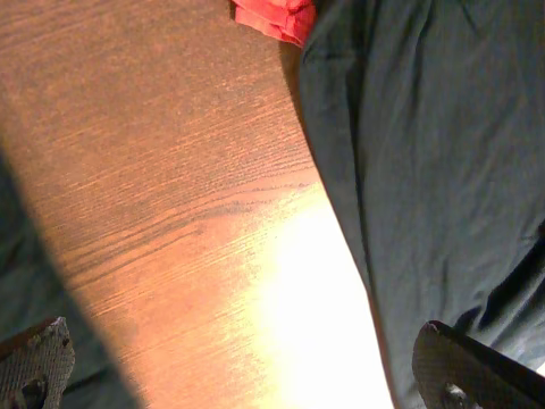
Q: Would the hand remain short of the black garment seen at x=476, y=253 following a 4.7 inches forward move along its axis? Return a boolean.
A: True
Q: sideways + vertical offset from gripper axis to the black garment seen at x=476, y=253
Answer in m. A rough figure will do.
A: 0.21 to the right, 0.11 down
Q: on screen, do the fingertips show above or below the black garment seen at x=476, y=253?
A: Below
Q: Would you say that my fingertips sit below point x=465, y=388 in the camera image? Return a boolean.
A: False
